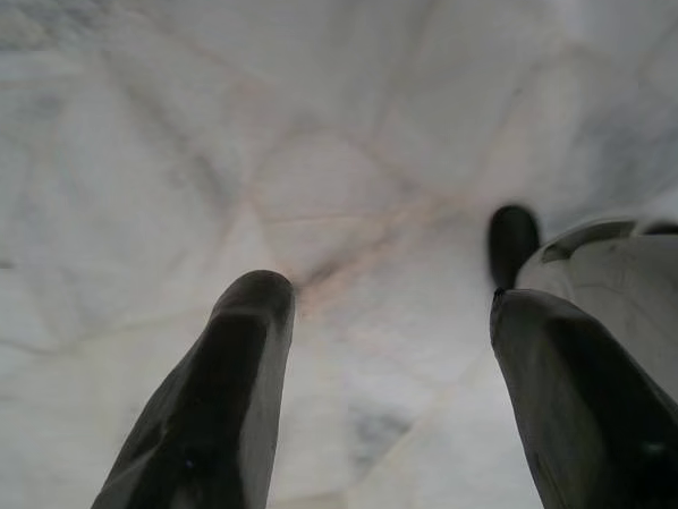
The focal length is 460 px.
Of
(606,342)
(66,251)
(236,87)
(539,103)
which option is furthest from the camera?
(66,251)

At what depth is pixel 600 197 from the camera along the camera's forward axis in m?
0.597

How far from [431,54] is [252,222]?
33.6 centimetres

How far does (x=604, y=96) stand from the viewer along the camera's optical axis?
1.912ft

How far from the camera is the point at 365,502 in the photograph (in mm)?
700

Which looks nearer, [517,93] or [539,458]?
[539,458]

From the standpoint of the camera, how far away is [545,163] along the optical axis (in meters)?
0.602

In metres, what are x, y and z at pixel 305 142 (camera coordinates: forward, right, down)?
(0.642, -0.046, -0.156)

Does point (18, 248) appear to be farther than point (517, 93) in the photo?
Yes

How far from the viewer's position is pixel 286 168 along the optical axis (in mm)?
649

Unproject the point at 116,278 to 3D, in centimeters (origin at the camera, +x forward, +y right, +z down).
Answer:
(75.9, -36.2, 3.9)

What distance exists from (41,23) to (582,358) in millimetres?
872

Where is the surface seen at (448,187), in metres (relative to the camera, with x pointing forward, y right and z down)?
(0.623, 0.149, -0.091)

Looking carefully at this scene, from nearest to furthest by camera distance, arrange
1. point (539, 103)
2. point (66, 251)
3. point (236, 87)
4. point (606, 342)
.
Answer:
1. point (606, 342)
2. point (539, 103)
3. point (236, 87)
4. point (66, 251)

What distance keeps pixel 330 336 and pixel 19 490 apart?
2.290 ft

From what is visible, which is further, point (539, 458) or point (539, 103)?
point (539, 103)

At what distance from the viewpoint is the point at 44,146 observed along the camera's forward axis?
2.520ft

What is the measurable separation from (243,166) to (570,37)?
1.534 feet

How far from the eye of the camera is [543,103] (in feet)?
1.949

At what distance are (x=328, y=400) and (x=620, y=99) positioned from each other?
0.574m

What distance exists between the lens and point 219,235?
26.62 inches

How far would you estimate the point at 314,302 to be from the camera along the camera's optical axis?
668mm

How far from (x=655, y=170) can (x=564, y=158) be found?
0.117 metres
